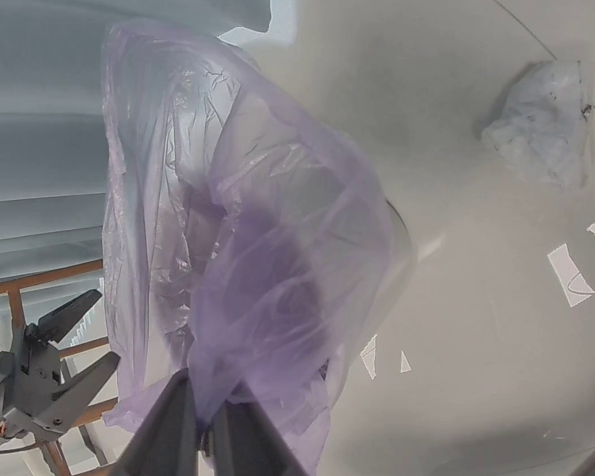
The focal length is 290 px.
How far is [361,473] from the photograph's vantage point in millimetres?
447

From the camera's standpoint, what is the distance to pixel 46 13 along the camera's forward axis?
0.22 metres

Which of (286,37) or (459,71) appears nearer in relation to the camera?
(459,71)

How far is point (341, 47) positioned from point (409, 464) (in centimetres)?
60.4

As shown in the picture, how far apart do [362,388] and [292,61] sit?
0.50m

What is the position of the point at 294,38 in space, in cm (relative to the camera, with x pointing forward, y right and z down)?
(39.0, 1.0, -29.4)

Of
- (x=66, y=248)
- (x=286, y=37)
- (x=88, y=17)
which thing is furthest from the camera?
(x=66, y=248)

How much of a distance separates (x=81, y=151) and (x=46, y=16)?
10.19 inches

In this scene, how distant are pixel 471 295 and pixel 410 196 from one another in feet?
0.44

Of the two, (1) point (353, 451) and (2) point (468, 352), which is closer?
(2) point (468, 352)

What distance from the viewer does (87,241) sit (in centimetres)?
68.7

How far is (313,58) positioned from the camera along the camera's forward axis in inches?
15.09

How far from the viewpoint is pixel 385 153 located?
1.200 ft

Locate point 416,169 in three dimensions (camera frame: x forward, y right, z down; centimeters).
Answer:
(34.8, 14.5, -7.8)

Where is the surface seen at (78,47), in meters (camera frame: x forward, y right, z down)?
(0.274, -0.280, -0.263)

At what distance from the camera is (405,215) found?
0.37m

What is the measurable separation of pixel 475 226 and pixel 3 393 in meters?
0.47

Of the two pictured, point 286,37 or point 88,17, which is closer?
point 88,17

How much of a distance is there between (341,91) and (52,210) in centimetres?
62.7

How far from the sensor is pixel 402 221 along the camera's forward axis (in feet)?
1.20

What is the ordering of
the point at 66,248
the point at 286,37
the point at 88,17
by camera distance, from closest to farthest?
the point at 88,17 < the point at 286,37 < the point at 66,248

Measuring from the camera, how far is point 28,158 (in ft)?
1.16

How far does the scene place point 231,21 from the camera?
34.4 centimetres
